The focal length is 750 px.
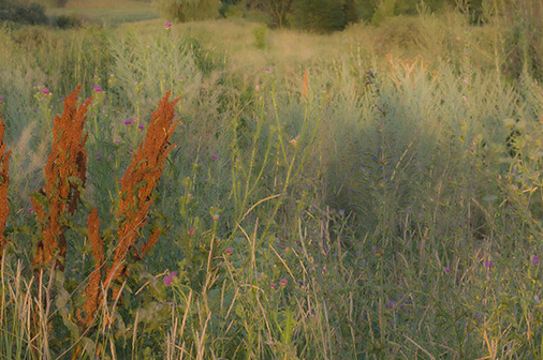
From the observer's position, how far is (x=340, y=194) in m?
4.44

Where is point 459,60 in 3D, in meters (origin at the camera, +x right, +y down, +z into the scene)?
(1.92, -1.24, 7.86)

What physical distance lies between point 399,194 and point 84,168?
93.1 inches

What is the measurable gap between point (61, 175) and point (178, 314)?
64 centimetres

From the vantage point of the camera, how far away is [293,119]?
5.10 metres

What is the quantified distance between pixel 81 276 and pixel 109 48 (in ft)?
17.7

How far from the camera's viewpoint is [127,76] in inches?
217

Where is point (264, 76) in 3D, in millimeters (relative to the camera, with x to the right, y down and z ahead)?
(-60, -840, 6045)

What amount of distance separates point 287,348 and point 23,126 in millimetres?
3652

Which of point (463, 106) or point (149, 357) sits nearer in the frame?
point (149, 357)

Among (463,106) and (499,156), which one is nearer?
(499,156)

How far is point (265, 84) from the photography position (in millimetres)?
4768

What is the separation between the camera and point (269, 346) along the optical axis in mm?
2069

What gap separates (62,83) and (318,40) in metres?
16.2

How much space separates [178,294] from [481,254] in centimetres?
147

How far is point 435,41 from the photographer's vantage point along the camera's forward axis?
31.2 feet

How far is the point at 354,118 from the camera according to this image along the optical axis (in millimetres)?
5055

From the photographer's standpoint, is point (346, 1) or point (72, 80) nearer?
point (72, 80)

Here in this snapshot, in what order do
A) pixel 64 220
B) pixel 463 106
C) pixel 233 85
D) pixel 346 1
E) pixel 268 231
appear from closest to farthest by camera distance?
pixel 64 220, pixel 268 231, pixel 463 106, pixel 233 85, pixel 346 1

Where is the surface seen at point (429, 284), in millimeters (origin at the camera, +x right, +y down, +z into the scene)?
(548, 364, 2698)

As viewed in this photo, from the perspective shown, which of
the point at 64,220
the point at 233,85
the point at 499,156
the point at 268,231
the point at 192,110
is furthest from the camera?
the point at 233,85

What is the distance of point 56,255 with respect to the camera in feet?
6.62

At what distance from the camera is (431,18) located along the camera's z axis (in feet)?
35.8
